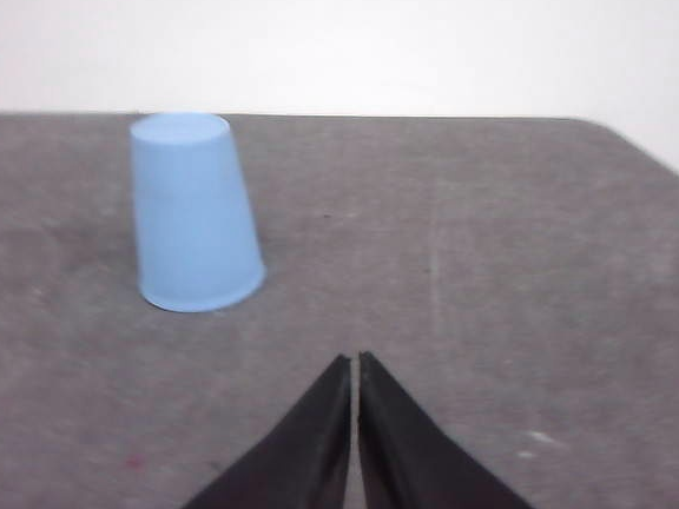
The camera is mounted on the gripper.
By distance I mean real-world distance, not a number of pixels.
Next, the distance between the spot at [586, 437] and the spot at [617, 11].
About 57.8 cm, straight-line.
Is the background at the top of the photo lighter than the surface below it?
Yes, the background at the top is lighter than the surface.
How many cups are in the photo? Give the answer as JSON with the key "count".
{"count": 1}
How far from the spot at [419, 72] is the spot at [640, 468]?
Approximately 54.3 cm.
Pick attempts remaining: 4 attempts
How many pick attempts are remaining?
There are 4 attempts remaining.
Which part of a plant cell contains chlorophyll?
The chloroplast
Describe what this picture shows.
A light blue cup stands upside down on a grayish-brown surface, with dark gripper fingers at the bottom edge and a pale background behind.
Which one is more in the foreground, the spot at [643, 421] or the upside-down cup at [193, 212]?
Should be the spot at [643, 421].
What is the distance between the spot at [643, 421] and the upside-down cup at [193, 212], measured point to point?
Around 27.0 cm.
